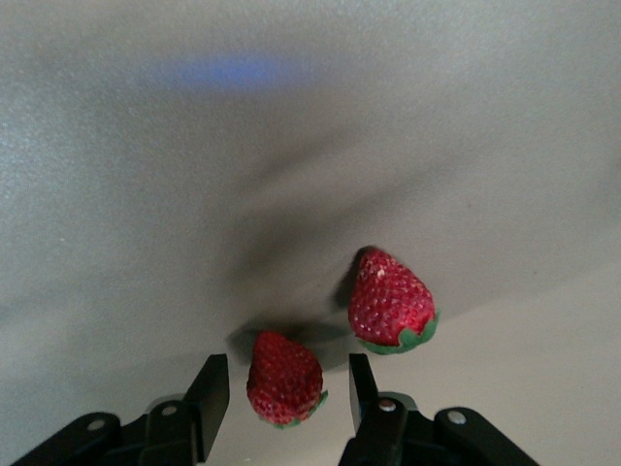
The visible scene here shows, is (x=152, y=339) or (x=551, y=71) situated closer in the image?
(x=551, y=71)

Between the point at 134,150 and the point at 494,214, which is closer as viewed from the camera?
the point at 134,150

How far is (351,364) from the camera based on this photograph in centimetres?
14.3

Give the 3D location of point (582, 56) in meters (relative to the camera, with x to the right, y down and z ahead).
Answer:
(0.081, -0.053, 0.111)

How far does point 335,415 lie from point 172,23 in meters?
0.178

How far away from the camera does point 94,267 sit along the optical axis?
13.4 cm

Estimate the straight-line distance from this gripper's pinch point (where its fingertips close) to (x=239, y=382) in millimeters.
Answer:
25

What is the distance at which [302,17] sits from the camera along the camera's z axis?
101mm

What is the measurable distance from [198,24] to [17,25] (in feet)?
0.151

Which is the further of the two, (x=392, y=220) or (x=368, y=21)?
(x=392, y=220)

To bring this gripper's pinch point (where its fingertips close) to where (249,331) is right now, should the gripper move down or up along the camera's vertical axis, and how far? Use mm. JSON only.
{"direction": "up", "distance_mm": 20}

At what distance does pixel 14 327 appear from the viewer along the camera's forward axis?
0.477ft

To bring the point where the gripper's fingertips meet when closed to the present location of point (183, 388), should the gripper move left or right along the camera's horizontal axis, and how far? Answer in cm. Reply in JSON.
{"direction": "left", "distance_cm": 4.8}

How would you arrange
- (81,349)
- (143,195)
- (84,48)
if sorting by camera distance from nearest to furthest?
(84,48) < (143,195) < (81,349)

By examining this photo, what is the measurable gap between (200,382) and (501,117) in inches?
5.28

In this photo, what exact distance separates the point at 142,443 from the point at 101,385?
77 millimetres

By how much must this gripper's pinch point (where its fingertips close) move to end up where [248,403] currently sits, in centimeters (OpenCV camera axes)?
(-2.0, 2.1, 1.4)

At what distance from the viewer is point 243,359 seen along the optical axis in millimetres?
163

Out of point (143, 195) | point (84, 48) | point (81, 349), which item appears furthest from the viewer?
point (81, 349)

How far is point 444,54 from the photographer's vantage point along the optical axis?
0.108 m

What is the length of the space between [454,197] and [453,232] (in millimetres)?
14

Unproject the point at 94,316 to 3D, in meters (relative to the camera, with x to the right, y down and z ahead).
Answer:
(-0.085, 0.032, 0.145)

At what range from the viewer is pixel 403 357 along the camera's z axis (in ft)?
0.560

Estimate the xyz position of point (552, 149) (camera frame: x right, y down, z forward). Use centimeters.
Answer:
(8.1, -2.9, 12.6)

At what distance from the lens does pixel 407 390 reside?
7.18 inches

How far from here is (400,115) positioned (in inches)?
4.56

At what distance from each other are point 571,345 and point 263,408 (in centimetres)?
14.6
